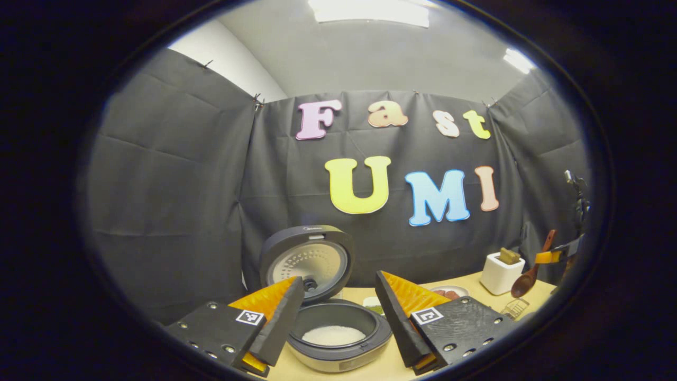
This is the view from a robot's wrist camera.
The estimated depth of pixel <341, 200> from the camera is 85 centimeters.
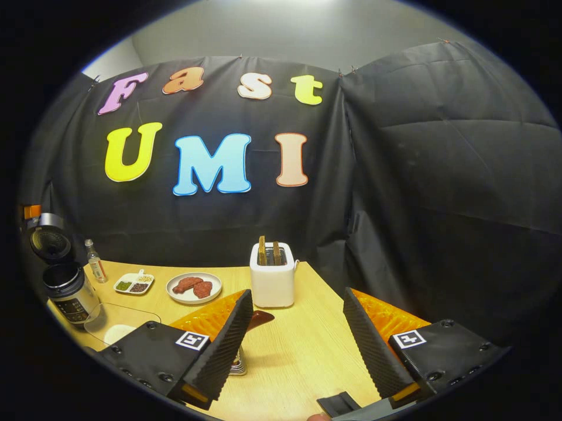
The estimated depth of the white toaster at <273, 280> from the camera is 47 centimeters.
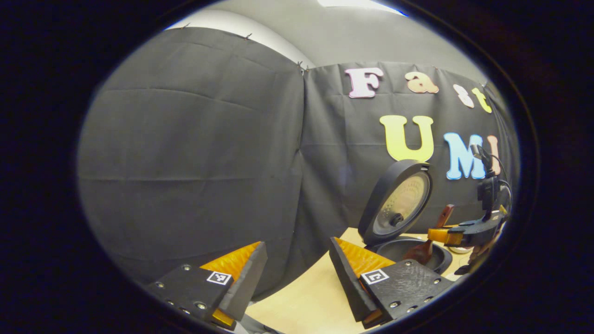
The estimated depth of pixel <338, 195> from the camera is 88 centimeters.
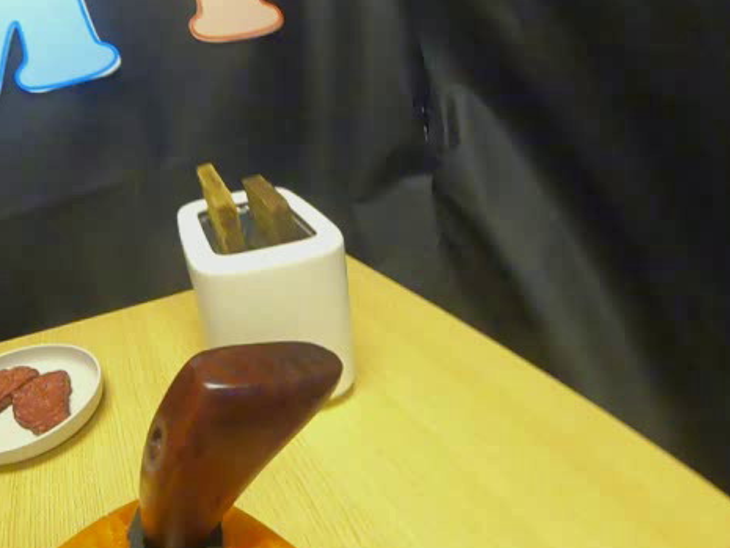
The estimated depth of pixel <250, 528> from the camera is 11 centimeters.
